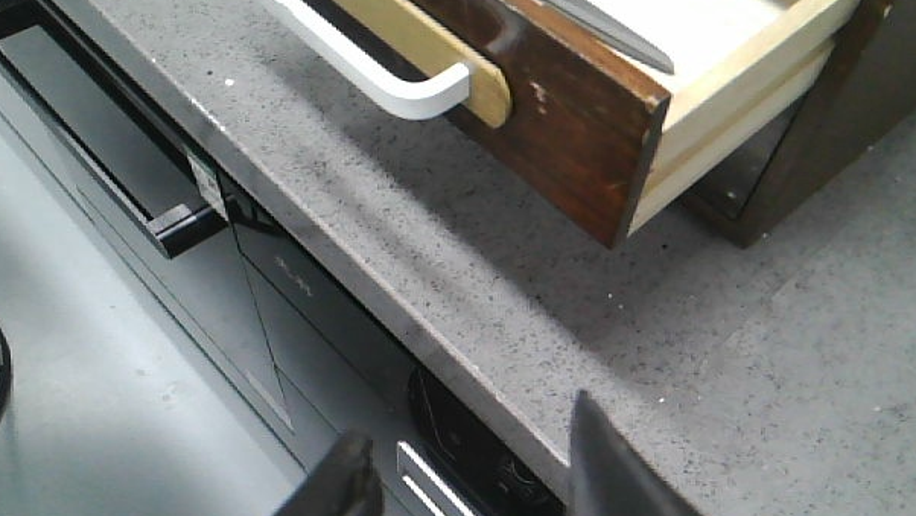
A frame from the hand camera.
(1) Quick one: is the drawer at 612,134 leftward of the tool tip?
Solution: Nope.
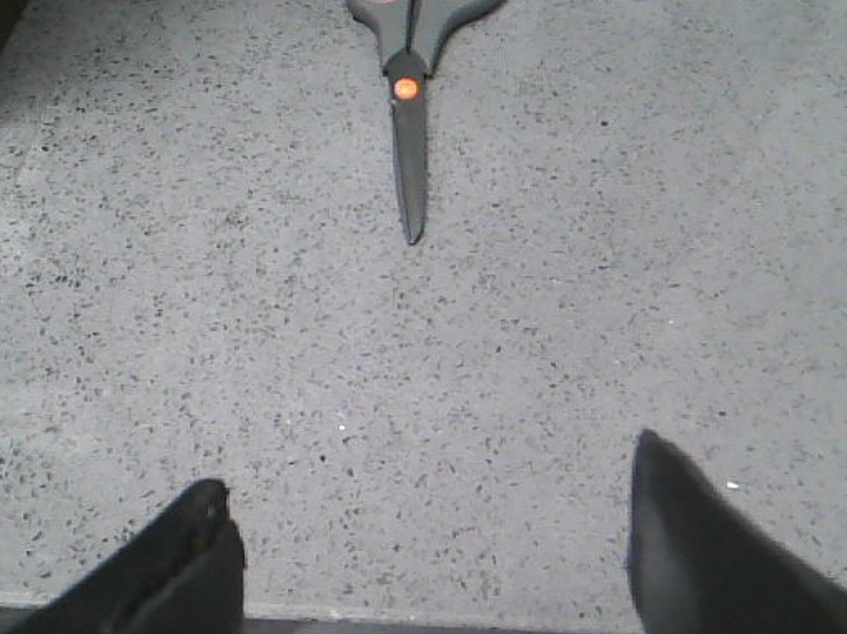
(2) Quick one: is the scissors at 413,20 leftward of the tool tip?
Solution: Yep.
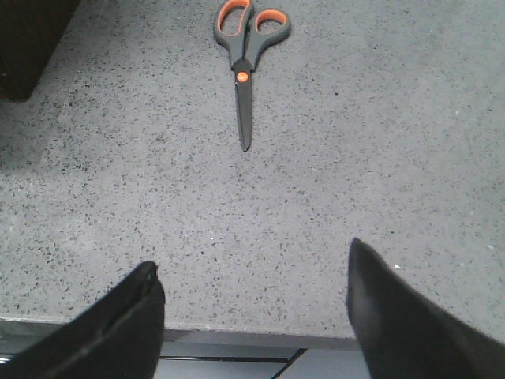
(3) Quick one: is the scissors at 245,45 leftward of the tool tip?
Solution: Yep.
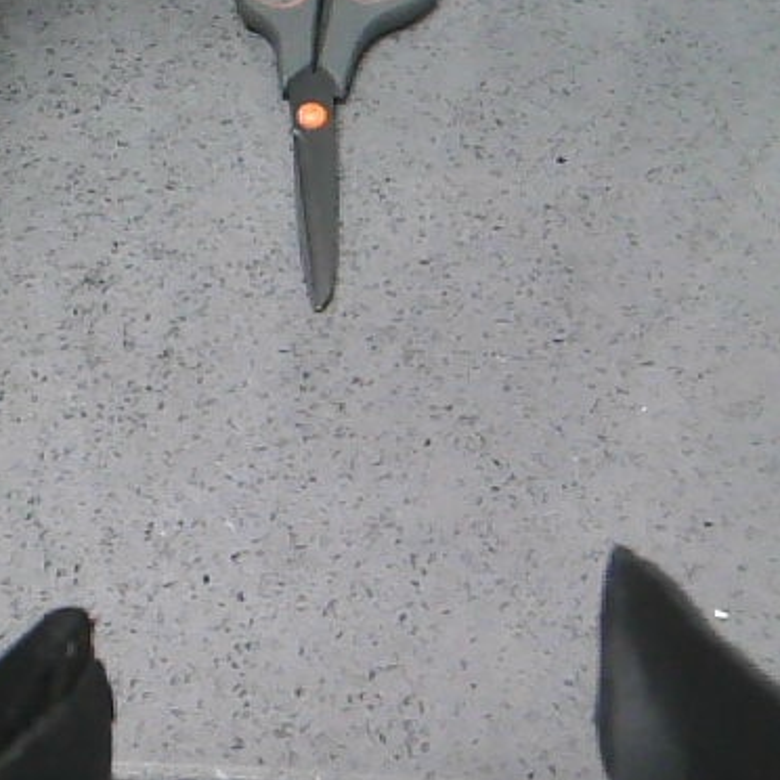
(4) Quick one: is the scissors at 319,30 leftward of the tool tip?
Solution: Yep.
